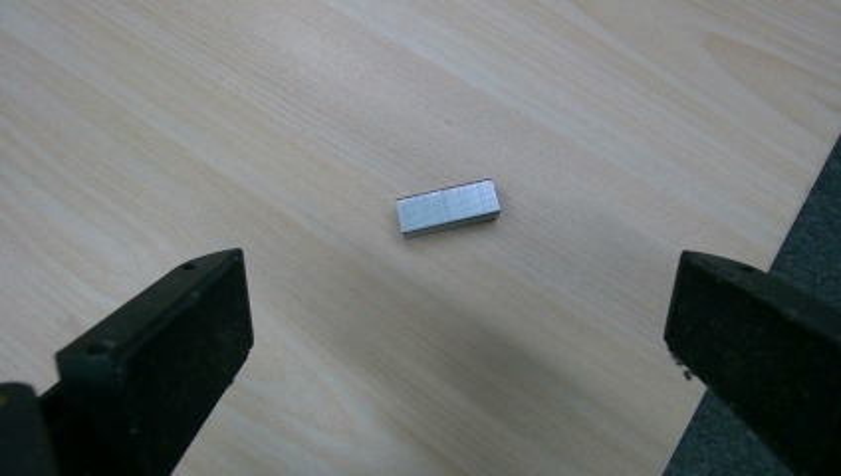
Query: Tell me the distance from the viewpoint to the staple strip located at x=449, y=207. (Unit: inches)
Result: Approx. 5.7 in.
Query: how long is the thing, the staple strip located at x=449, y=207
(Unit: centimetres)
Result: Approx. 3.4 cm.
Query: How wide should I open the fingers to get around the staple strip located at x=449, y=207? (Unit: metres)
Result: Approx. 0.013 m.
